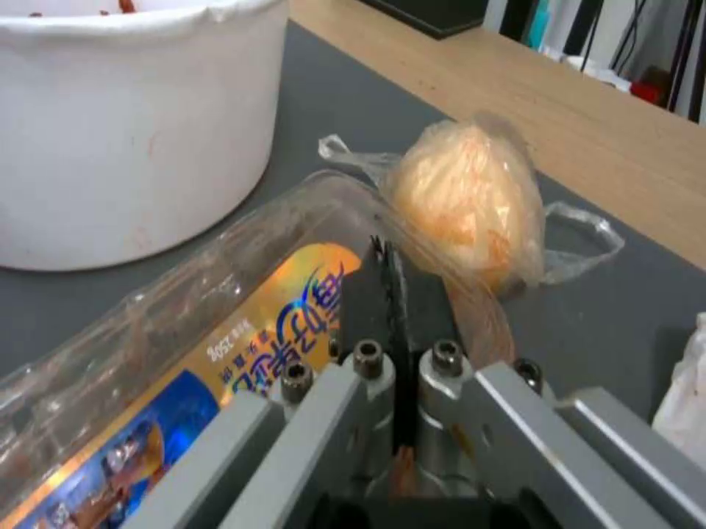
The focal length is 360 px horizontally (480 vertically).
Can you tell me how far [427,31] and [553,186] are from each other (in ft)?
0.85

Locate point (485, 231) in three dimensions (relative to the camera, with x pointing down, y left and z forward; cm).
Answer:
(-1.1, -6.6, 18.1)

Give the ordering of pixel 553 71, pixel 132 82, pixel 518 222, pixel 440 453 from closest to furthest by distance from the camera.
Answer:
pixel 440 453 < pixel 132 82 < pixel 518 222 < pixel 553 71

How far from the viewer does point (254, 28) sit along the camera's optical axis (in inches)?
6.65

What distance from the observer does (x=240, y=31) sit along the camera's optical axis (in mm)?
162

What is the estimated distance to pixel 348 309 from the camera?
4.34 inches

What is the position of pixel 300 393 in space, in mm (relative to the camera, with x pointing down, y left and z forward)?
(24, 13, 84)

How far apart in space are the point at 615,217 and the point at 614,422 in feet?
0.82

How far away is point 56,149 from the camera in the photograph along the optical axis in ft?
0.47

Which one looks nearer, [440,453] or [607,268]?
[440,453]

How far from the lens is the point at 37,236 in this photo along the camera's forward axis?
0.547 feet

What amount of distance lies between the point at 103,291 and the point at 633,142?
44.8 cm

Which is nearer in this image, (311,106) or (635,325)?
(635,325)

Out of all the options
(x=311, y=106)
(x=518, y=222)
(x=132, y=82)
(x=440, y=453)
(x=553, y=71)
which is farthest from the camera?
(x=553, y=71)

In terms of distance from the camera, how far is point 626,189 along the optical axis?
0.29m

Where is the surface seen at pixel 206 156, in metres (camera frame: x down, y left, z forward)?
(-0.040, 0.076, 0.185)

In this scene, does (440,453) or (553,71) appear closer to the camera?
(440,453)

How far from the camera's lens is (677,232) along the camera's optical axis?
0.878ft

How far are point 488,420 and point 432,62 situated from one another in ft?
1.27

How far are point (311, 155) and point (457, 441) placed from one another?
0.20 meters

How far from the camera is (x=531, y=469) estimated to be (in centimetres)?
6.4

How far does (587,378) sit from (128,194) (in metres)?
0.24

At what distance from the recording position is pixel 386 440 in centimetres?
9.3
